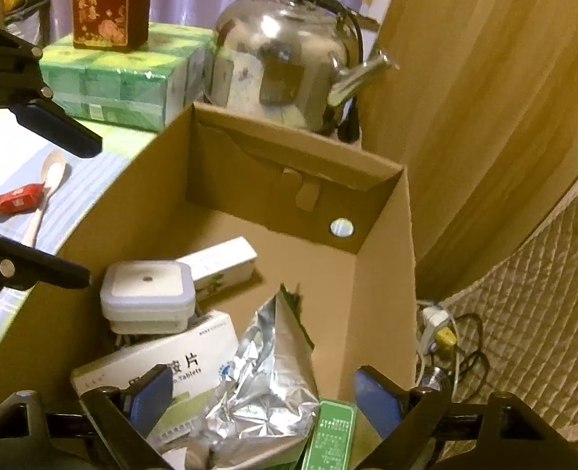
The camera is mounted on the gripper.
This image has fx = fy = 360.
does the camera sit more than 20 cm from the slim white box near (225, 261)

yep

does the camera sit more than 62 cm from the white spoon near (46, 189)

nope

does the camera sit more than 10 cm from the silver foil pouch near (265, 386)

yep

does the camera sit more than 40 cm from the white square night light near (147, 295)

nope

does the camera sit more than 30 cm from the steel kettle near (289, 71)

yep

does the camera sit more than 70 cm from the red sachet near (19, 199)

nope

